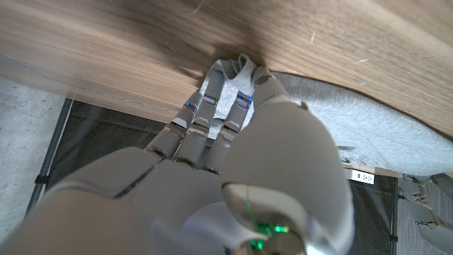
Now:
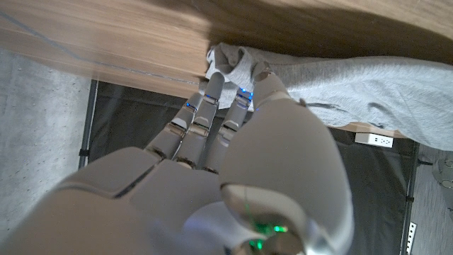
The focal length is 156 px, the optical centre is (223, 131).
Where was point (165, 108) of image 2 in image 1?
[146, 133]
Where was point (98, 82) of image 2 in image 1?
[73, 101]
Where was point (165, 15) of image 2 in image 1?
[136, 51]
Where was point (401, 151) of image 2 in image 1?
[382, 188]
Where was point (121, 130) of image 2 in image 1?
[92, 155]
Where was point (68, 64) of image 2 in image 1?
[36, 81]
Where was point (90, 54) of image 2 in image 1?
[60, 76]
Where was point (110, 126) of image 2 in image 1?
[80, 150]
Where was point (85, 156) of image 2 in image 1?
[43, 184]
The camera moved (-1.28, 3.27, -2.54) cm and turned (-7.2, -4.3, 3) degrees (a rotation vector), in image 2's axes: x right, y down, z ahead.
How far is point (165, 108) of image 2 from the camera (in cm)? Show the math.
Match in image 1: (146, 133)
Lens distortion: small
Corrected for the turn = (146, 133) rotated by (7.2, 4.3, -3) degrees = (159, 117)
Disparity in y = 117 − 108 = 9 px, too small to triangulate
Depth ≈ 65.7 cm
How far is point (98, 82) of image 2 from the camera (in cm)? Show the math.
Match in image 1: (73, 101)
Lens distortion: small
Corrected for the turn = (73, 101) rotated by (7.2, 4.3, -3) degrees = (89, 90)
Disparity in x = 89 − 98 = -9 px, too small to triangulate
Depth ≈ 62.1 cm
